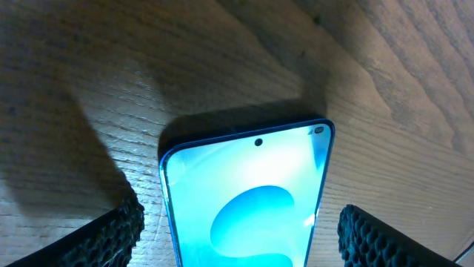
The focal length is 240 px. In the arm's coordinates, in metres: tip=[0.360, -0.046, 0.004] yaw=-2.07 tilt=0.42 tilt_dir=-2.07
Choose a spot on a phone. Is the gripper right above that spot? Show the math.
Phone: pixel (242, 178)
Spot straight below the gripper: (228, 204)
Error right in the picture ≈ 0.006 m
Error up in the picture ≈ 0.011 m
Picture right, in the arm's axes = (cos(yaw), sin(yaw)) = (cos(-2.07), sin(-2.07)) = (-0.479, -0.878)
Picture up, in the arm's axes = (-sin(yaw), cos(yaw)) = (0.878, -0.479)
Move = error right × picture right + error up × picture up = 0.006 × (-0.479, -0.878) + 0.011 × (0.878, -0.479) = (0.007, -0.011) m
Target = tip + move = (0.360, -0.046) + (0.007, -0.011) = (0.367, -0.057) m
Length of the move = √(0.007² + (-0.011)²) = 0.013 m
Lined up (within 0.02 m)? 0.013 < 0.02, so yes
